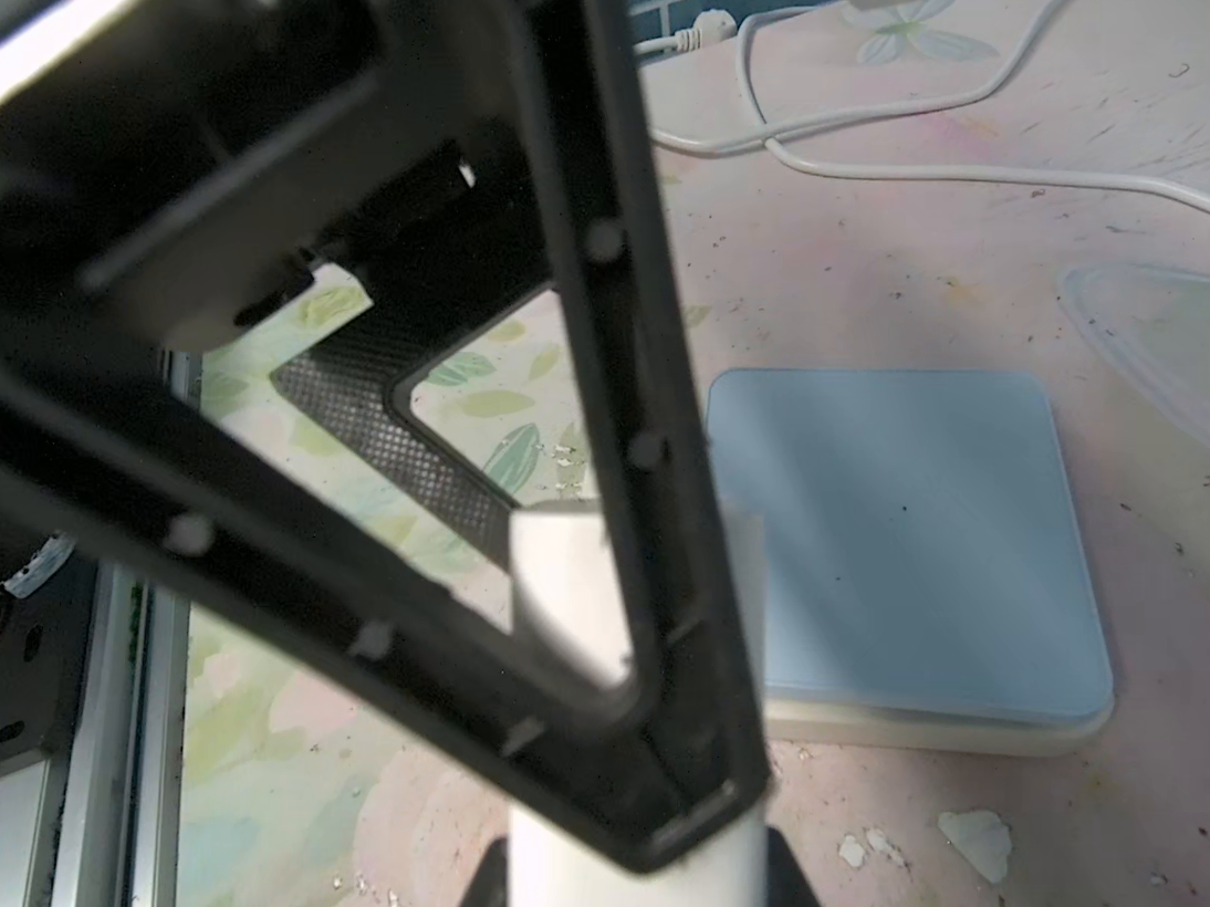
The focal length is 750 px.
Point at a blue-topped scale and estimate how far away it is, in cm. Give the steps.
Pixel: (910, 542)
Edge pixels: (872, 369), (951, 750)
Size in the image = √((951 − 872)² + (750 − 369)²) = 389 px
True size ≈ 12.8 cm
Depth = focal length × true size ÷ size in the image = 750 × 12.8 ÷ 389 = 24.7 cm
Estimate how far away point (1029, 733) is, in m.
0.219
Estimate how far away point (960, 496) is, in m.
0.256
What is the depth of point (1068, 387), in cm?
31.8
